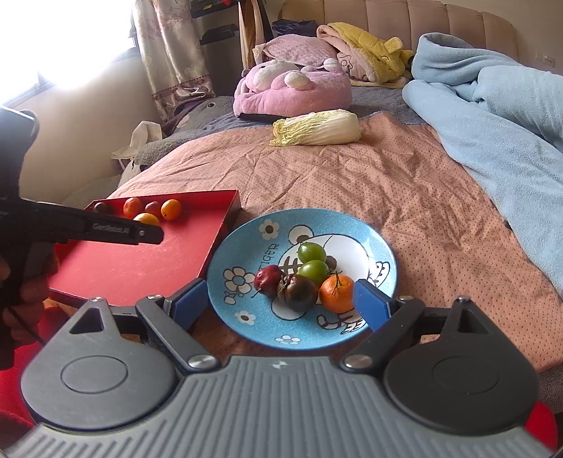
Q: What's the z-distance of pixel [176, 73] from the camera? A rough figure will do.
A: 138 centimetres
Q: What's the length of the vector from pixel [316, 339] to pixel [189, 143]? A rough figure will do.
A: 66 centimetres
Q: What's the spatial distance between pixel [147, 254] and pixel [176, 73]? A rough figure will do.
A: 153 centimetres
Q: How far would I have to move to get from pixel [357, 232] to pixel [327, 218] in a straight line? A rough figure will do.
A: 5 centimetres
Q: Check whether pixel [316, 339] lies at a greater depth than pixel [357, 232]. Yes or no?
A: No
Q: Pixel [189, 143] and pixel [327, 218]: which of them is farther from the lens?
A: Pixel [189, 143]
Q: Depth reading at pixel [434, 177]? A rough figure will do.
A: 42 centimetres
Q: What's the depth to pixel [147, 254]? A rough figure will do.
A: 35 centimetres
